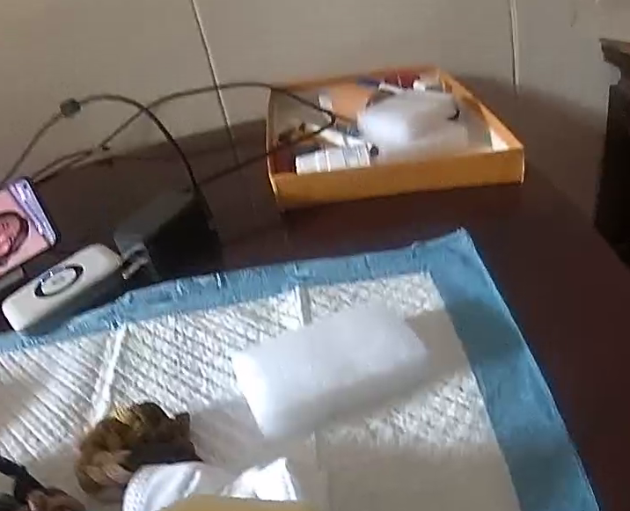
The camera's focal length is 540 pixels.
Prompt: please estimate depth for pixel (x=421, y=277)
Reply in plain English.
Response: In camera coordinates, pixel (x=421, y=277) has a depth of 33.8 cm.

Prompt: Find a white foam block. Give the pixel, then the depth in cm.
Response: (x=333, y=366), 25.5 cm

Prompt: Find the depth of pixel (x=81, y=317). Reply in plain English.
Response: Relative to the camera, pixel (x=81, y=317) sits at a depth of 35.9 cm.

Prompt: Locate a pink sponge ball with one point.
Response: I can't tell, because I don't see any pink sponge ball.

